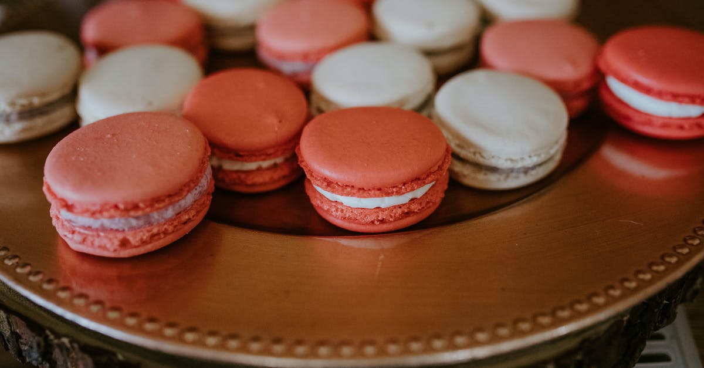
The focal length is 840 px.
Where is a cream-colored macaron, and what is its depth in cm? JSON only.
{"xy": [501, 128], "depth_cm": 25.4}
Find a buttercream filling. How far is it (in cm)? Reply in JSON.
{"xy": [143, 218], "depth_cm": 22.6}
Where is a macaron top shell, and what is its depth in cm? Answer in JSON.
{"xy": [126, 159], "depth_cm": 22.9}
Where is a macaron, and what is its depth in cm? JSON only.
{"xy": [128, 184], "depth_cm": 22.2}
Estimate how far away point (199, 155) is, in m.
0.235
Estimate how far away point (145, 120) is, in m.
0.244
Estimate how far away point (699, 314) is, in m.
0.283
